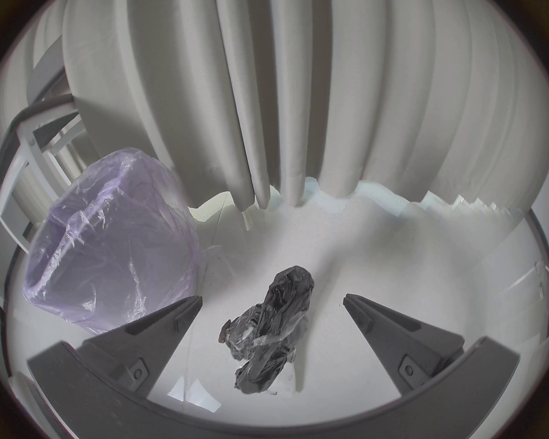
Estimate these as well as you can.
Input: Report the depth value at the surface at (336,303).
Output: about 23.9 cm
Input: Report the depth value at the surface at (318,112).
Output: about 26.5 cm
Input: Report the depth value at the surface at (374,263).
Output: about 28.0 cm
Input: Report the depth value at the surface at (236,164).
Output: about 26.9 cm
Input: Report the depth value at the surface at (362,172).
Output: about 36.8 cm
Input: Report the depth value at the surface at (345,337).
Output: about 19.6 cm
